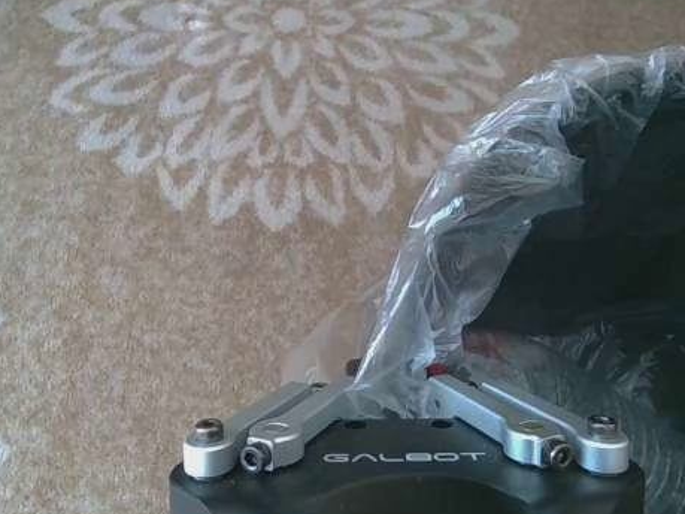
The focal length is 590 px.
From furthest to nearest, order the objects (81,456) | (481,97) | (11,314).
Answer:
(481,97) → (11,314) → (81,456)

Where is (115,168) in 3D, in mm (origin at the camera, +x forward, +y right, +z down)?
(511, -196, -77)

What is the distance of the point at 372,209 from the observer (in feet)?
1.68

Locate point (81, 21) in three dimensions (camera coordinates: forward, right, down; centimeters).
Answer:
(56.0, -25.1, -22.6)

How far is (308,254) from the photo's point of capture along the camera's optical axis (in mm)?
494

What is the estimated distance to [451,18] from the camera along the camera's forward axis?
0.59 m

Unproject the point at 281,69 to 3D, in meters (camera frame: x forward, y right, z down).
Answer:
(0.554, -0.058, -0.178)

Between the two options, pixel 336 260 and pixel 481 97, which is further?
pixel 481 97

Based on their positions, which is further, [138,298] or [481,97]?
[481,97]

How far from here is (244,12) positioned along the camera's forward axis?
575 mm

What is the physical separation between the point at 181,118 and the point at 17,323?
21.7cm

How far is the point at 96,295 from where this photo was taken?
0.47m

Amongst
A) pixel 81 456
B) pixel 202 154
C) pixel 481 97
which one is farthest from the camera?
pixel 481 97

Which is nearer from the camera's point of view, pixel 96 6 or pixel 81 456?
pixel 81 456

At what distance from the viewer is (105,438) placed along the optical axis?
0.44 metres

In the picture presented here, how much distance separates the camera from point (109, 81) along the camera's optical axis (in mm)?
539

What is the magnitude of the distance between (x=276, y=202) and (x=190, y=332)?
130mm

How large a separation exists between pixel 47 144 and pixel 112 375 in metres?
0.22

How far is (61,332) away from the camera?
1.514ft

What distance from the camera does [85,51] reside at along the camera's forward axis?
0.55 meters

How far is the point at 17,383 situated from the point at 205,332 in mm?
142

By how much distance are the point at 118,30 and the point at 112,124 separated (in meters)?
0.11

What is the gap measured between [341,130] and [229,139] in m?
0.10
